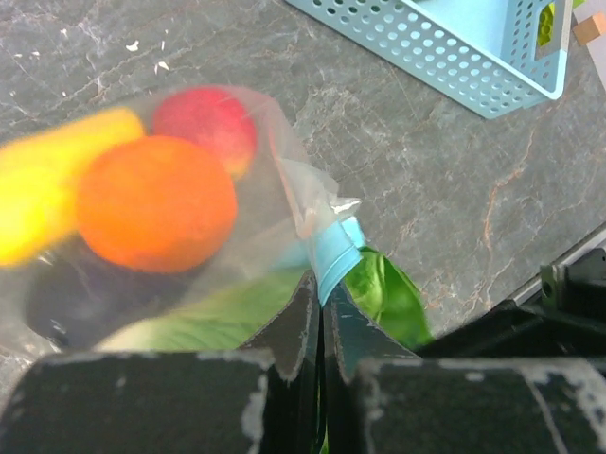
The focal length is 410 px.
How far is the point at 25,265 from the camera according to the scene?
27.7 centimetres

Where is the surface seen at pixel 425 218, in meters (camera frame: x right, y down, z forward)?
(0.126, -0.009, 0.412)

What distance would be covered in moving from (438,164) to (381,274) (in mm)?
297

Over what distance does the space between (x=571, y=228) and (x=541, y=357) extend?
0.435m

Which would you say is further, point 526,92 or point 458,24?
point 458,24

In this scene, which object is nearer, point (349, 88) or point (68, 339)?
point (68, 339)

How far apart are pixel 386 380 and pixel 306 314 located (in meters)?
0.071

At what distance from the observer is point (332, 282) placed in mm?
130

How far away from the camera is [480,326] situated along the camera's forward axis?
16.5 cm

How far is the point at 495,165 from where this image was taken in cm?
46.1

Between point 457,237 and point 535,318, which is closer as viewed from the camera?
point 535,318

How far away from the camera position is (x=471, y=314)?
41.6 cm

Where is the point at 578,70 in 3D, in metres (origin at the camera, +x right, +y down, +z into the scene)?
(0.390, -0.223, 0.552)

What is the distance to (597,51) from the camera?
57.7 cm

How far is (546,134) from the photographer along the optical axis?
505 mm

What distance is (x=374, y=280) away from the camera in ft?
0.542

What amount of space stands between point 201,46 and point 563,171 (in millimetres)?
459
